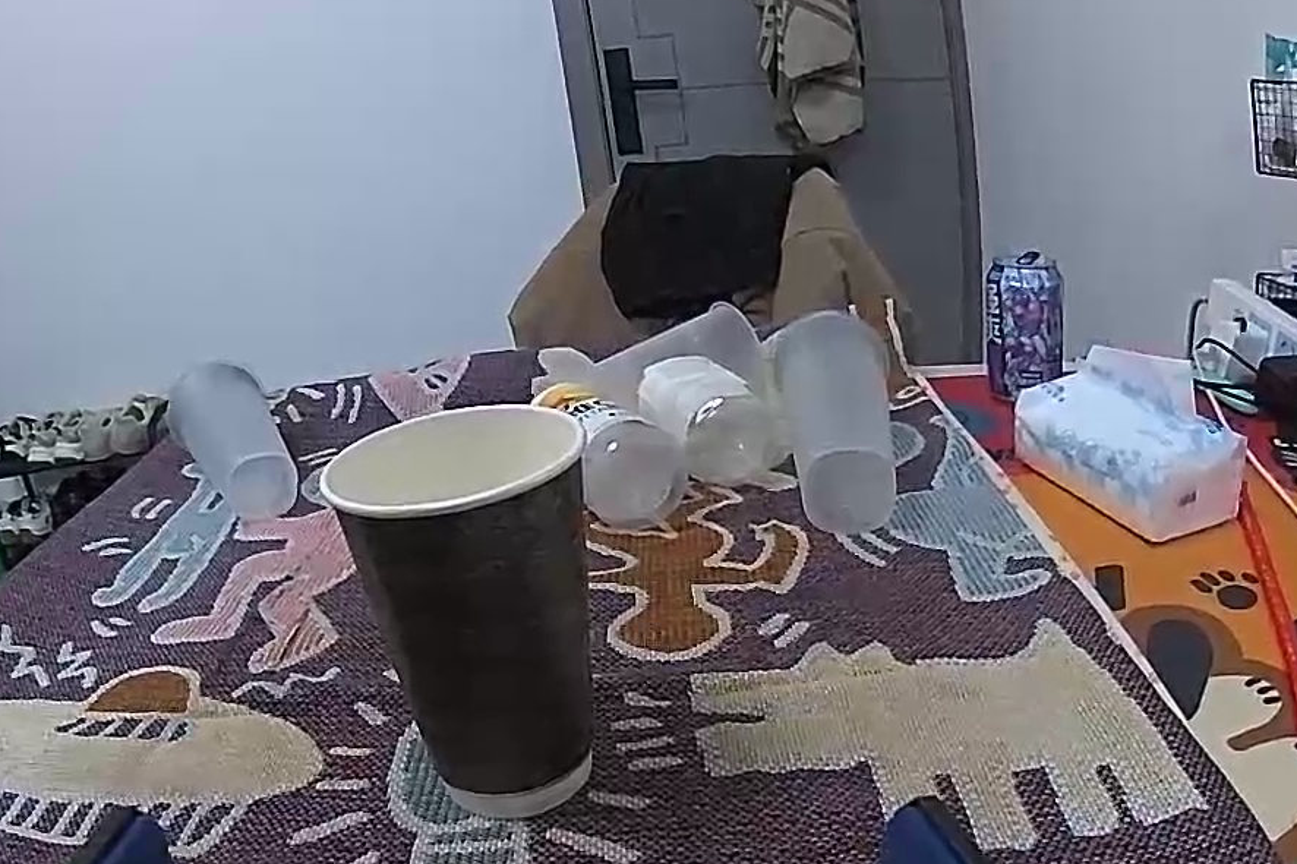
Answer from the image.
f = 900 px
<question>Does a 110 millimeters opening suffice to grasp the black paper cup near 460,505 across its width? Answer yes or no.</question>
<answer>yes</answer>
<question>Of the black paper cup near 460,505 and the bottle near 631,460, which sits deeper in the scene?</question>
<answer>the bottle</answer>
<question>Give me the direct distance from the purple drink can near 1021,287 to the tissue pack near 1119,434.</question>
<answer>approximately 206 millimeters</answer>
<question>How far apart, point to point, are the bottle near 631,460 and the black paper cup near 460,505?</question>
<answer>approximately 268 millimeters</answer>
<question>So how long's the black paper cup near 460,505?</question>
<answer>approximately 150 millimeters</answer>
